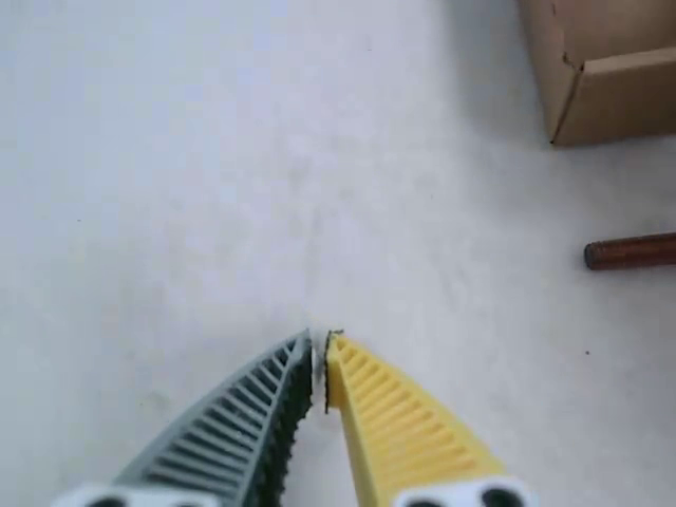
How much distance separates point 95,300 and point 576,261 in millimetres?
179

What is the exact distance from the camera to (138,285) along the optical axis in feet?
0.622

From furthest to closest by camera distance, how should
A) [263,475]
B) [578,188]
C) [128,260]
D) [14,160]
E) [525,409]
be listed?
[14,160] > [128,260] > [578,188] > [525,409] > [263,475]

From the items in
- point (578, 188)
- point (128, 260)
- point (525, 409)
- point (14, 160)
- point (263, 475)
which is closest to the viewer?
point (263, 475)

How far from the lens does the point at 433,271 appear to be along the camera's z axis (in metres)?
0.165

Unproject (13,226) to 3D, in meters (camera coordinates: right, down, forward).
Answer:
(-0.147, -0.012, 0.216)

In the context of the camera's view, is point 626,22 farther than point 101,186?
No

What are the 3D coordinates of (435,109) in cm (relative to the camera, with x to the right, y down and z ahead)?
(3.9, -5.8, 19.0)

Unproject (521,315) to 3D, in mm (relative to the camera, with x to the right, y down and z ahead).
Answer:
(59, 20, 154)

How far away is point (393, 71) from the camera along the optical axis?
202 mm

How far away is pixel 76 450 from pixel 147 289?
61 millimetres

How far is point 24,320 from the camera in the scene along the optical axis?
0.195 meters

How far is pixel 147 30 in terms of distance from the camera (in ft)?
0.812

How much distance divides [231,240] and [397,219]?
6.6 centimetres

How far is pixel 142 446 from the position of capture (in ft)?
0.540

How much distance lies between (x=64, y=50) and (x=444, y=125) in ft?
0.685

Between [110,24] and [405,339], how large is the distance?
0.755 ft

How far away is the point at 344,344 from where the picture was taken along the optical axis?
122 millimetres

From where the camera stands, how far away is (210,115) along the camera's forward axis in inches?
8.48

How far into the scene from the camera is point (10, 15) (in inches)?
11.07

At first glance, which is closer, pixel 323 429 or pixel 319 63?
pixel 323 429

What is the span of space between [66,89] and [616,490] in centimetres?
28.5

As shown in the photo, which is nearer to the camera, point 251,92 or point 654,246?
point 654,246
